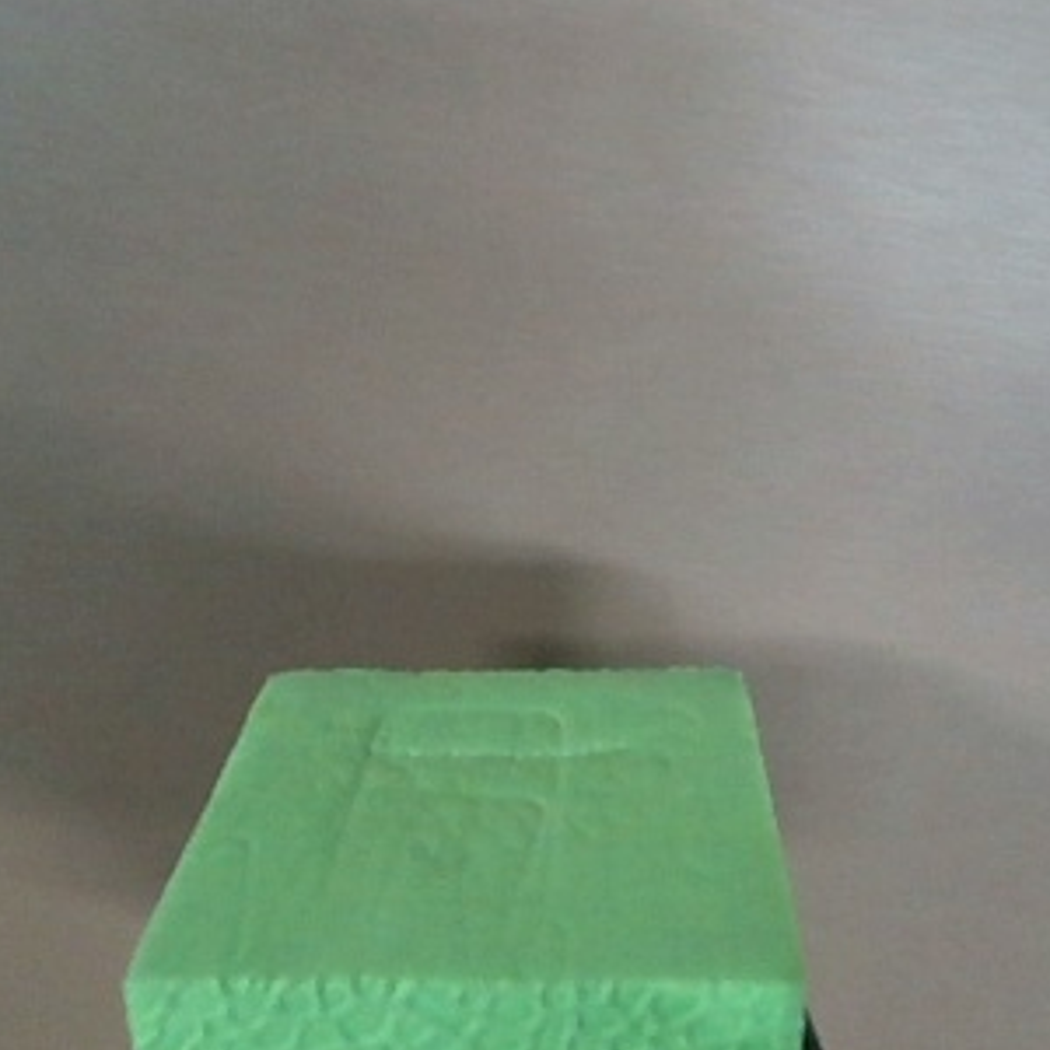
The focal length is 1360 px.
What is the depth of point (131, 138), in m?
0.193
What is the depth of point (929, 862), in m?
0.223
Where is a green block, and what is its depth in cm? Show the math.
Position in the image: (470, 995)
Opposite edges: (131, 1022), (803, 1022)
Apparent span = 803 − 131 = 672 px
True span ≈ 5.8 cm
Depth = focal length × true span / apparent span = 1360 × 5.8 / 672 = 11.7 cm
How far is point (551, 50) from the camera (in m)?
0.188
